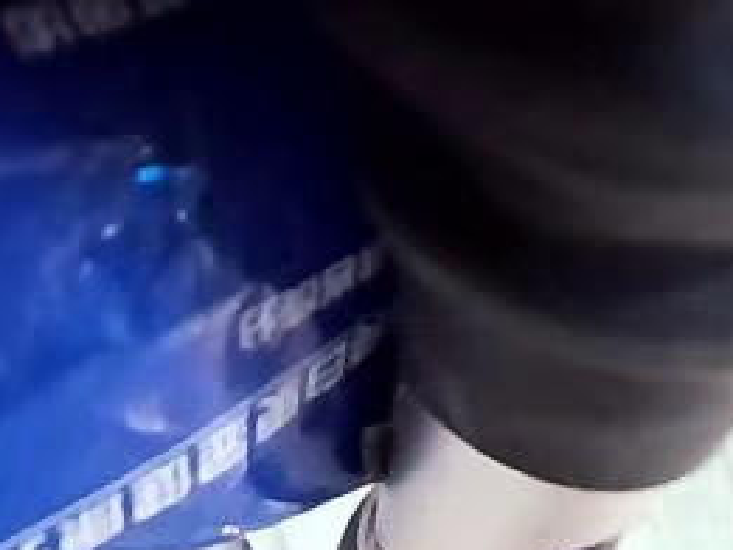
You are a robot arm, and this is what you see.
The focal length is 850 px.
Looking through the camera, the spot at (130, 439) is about 73 millimeters away.
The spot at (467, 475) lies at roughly 91 millimeters from the camera.
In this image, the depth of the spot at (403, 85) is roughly 65 millimeters.
